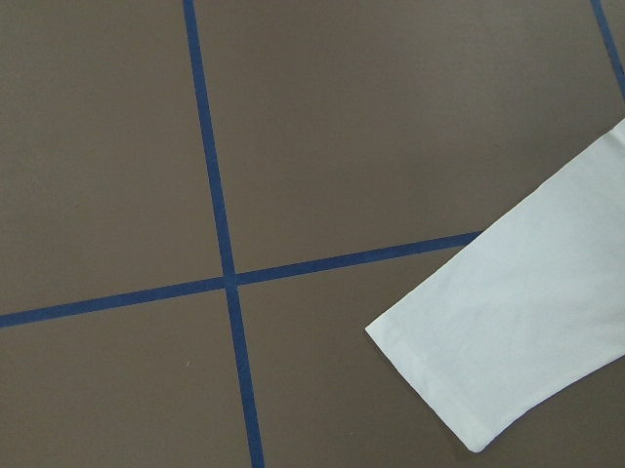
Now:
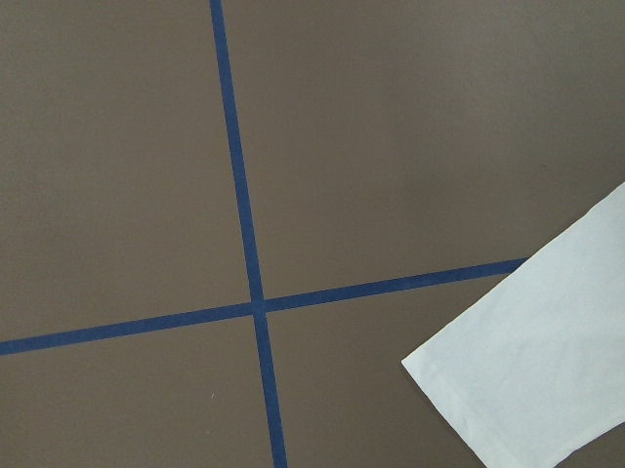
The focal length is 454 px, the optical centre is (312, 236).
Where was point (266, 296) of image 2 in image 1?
[237, 271]
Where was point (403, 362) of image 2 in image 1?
[367, 329]
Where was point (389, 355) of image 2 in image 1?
[353, 323]
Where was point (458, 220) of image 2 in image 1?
[417, 197]
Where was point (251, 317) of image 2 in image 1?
[223, 290]
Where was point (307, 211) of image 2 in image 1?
[275, 191]
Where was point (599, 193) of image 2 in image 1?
[548, 170]
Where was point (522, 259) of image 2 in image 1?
[479, 232]
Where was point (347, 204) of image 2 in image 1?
[312, 184]
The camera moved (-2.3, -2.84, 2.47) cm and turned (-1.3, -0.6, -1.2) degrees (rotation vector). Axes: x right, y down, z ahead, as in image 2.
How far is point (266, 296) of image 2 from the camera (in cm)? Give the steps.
Match in image 1: (237, 271)
Lens distortion: small
Without the rotation = (237, 271) rotated by (1.3, 0.6, 1.2) degrees = (241, 259)
Shift in y = 259 - 296 = -37 px
Pixels from centre = 259 - 236 = 23 px
Depth = (focal length * move down - pixels from centre * move ahead) / shift = (454 * (-2.84) - 23 * 2.47) / (-37) = (-1289.36 - 56.81) / (-37) = -1346.17 / (-37) = 36.4 cm
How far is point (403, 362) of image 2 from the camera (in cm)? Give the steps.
Match in image 1: (367, 329)
Lens distortion: small
Without the rotation = (367, 329) rotated by (1.3, 0.6, 1.2) degrees = (370, 320)
Shift in y = 320 - 362 = -42 px
Pixels from centre = 320 - 236 = 84 px
Depth = (focal length * move down - pixels from centre * move ahead) / shift = (454 * (-2.84) - 84 * 2.47) / (-42) = (-1289.36 - 207.48) / (-42) = -1496.84 / (-42) = 35.6 cm
